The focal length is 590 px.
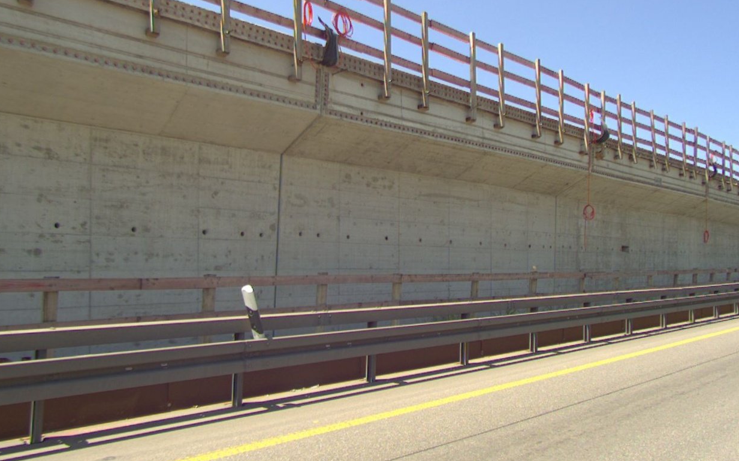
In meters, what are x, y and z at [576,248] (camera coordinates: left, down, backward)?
(-6.19, 0.55, -18.55)

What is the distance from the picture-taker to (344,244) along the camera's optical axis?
1186cm

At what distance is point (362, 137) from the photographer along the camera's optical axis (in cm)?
1134

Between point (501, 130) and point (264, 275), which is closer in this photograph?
point (264, 275)

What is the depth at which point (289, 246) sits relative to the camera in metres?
10.9

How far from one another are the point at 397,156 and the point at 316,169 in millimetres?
1957

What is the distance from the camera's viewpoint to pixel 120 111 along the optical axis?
8.40 m

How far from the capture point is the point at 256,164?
10422 mm

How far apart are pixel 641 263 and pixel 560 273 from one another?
29.0ft

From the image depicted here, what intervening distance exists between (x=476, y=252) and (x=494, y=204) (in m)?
1.41

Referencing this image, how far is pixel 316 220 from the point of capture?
1134 centimetres

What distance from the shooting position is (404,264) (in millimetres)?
13073

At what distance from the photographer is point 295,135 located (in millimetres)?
10523

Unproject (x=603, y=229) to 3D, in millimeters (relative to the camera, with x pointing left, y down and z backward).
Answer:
(-7535, -9, -19989)

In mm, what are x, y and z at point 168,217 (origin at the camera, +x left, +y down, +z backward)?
(3191, -199, -9230)

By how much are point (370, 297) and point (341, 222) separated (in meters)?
1.67

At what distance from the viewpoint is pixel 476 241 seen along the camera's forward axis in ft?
49.0

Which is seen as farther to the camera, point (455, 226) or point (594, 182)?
point (594, 182)

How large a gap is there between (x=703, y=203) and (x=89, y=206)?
24.0 meters

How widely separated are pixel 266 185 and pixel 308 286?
79.5 inches

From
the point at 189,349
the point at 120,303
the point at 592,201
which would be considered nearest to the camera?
the point at 120,303

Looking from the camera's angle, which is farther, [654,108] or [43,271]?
[654,108]

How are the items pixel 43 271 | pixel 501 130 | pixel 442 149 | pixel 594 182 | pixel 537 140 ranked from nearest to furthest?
pixel 43 271, pixel 442 149, pixel 501 130, pixel 537 140, pixel 594 182
